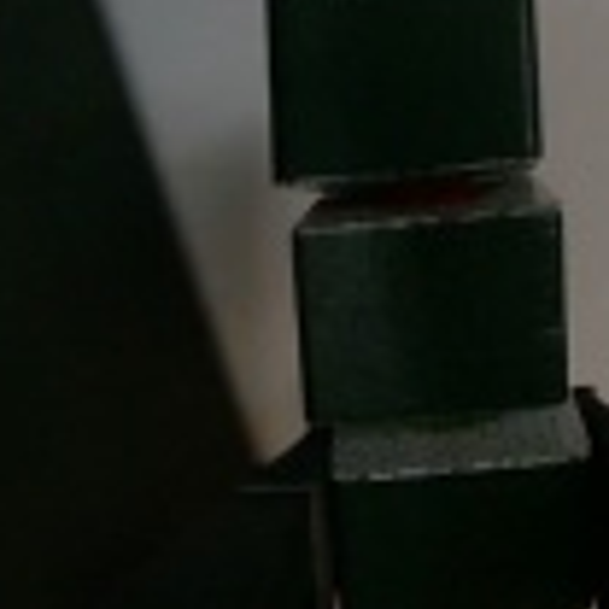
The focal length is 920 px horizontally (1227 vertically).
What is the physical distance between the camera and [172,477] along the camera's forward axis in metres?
0.212

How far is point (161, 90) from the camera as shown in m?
0.192

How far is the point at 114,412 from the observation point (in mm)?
206

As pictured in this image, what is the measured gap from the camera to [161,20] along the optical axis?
0.189m

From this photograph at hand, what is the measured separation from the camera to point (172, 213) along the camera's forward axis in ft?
0.653

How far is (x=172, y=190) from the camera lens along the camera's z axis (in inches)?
7.78
